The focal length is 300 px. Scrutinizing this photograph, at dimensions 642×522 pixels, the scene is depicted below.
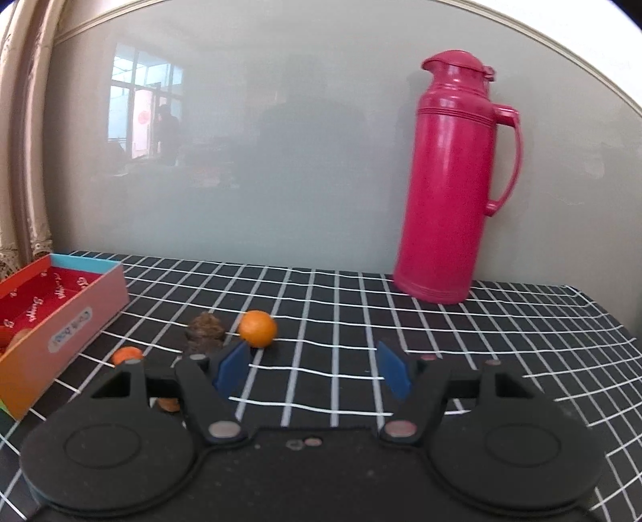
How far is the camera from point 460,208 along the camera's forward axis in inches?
15.08

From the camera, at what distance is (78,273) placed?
343 millimetres

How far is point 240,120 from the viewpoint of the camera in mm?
456

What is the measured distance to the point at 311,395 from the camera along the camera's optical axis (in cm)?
25.0

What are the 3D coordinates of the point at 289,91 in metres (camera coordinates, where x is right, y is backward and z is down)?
(-0.042, -0.435, -0.305)

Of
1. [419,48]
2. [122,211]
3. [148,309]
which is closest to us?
[148,309]

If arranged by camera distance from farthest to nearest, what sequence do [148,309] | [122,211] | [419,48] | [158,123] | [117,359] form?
[122,211] > [158,123] > [419,48] > [148,309] > [117,359]

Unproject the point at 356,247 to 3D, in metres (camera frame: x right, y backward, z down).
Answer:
(0.075, -0.529, -0.047)

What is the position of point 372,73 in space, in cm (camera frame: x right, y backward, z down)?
(10.0, -41.6, -33.8)

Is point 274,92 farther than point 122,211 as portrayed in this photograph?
No

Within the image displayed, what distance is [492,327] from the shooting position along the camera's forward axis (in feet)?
1.207

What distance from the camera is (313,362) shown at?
29.3 cm

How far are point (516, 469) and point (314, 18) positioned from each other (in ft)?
1.935

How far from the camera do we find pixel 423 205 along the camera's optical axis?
0.411m

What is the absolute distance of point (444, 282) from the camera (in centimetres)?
41.9

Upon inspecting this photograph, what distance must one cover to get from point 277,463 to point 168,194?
564 millimetres

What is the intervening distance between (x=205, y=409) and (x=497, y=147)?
1.925 feet

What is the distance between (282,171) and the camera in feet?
1.599

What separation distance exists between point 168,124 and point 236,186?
187 mm

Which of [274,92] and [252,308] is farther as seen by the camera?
[274,92]

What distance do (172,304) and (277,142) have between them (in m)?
0.309

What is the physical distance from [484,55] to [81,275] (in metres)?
0.780
